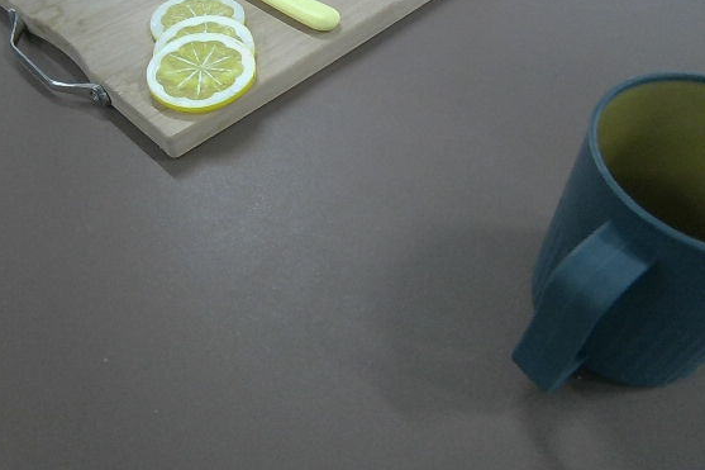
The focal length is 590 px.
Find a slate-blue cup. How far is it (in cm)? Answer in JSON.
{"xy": [647, 273], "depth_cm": 18.0}
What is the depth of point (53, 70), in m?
0.359
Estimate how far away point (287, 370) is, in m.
0.238
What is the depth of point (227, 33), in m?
0.345
